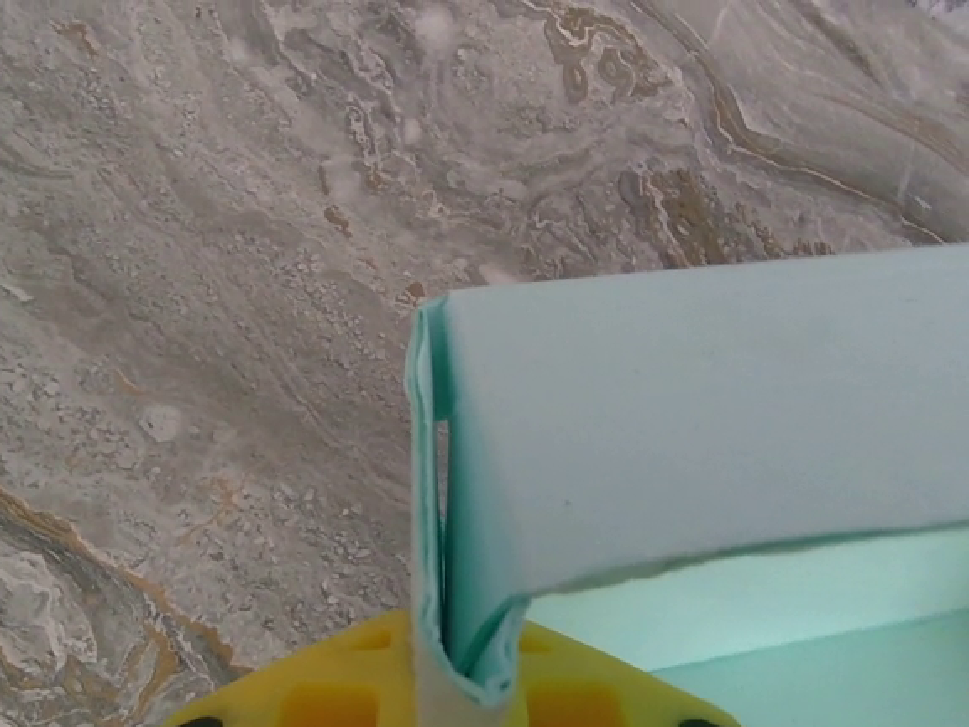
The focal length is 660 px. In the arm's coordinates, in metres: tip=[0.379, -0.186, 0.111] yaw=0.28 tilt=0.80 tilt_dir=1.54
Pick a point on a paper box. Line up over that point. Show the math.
Paper box: at (701, 420)
Spot straight below the gripper: (346, 634)
Error right in the image ≈ 0.019 m
Error up in the image ≈ 0.027 m
Image right, in the arm's axes = (cos(yaw), sin(yaw)) = (cos(0.28), sin(0.28)) = (0.961, 0.276)
Image up, in the arm's axes = (-sin(yaw), cos(yaw)) = (-0.276, 0.961)
Move = error right × image right + error up × image up = 0.019 × (0.961, 0.276) + 0.027 × (-0.276, 0.961) = (0.011, 0.031) m
New position = tip + move = (0.379, -0.186) + (0.011, 0.031) = (0.390, -0.155) m
Distance to move = √(0.011² + 0.031²) = 0.033 m
Lined up already (within 0.02 m)? 0.033 ≥ 0.02, so no
